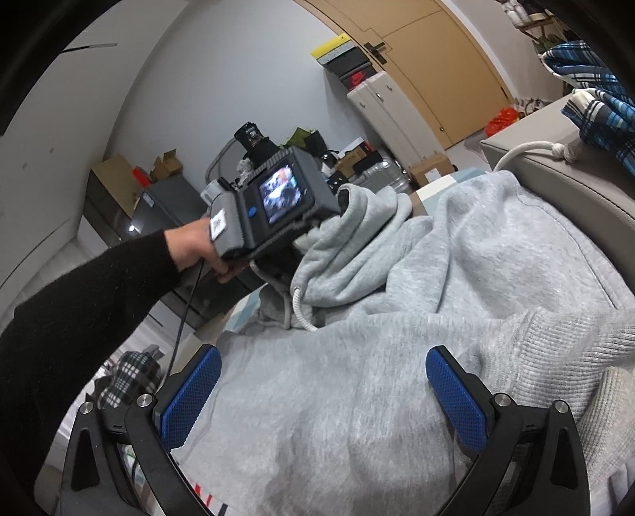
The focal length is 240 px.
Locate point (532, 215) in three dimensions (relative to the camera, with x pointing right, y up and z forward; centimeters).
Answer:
(14.3, 4.0, 12.2)

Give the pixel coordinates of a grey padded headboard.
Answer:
[576,187]

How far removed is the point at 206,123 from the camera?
1.502m

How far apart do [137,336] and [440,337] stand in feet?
11.672

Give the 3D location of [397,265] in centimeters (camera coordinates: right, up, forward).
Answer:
(5.3, 0.6, 17.7)

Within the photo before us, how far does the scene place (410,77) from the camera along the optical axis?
116.7 cm

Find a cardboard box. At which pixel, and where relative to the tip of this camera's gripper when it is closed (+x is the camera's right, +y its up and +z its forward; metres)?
[430, 166], offset (0.513, 0.562, 0.919)

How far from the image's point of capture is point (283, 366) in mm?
196

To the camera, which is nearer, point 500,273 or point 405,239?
point 500,273

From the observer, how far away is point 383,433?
0.094 metres

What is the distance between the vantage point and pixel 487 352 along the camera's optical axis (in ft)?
0.274

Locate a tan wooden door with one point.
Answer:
(428, 51)

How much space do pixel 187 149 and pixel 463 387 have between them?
7.465ft

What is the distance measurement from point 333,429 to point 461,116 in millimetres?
1885

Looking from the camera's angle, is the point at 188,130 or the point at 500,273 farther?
the point at 188,130

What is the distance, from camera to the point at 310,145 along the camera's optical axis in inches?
53.22

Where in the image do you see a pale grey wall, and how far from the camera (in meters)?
(222,79), 1.282 meters

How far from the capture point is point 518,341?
0.247 feet

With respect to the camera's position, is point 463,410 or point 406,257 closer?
point 463,410

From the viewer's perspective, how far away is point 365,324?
0.504 ft

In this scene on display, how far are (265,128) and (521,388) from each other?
1.899 m

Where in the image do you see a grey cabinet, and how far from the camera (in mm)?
(166, 202), 1559 mm

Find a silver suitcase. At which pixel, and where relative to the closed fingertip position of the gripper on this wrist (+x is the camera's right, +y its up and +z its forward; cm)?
(389,174), offset (29.4, 50.0, 92.6)
